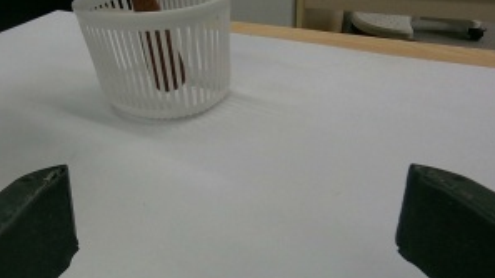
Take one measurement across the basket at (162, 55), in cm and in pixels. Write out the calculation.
Real size ≈ 12.0 cm
Opposite edges: (94, 64), (229, 29)
Size in the image = √((229 − 94)² + (64 − 29)²) = 139 px
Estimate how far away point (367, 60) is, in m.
0.371
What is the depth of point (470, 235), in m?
0.070
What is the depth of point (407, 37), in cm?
169.0
